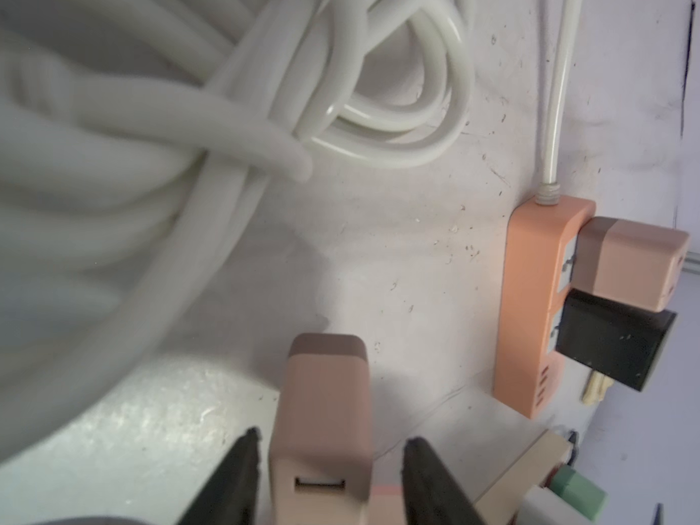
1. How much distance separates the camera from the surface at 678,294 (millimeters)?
around 755 millimeters
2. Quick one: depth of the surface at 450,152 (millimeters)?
around 157 millimeters
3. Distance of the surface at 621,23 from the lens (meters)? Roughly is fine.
around 0.24 meters
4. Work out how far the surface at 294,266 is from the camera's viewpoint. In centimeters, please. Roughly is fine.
around 12 centimeters
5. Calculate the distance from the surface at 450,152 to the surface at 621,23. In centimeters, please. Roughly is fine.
around 19 centimeters
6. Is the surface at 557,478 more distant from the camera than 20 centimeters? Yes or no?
yes
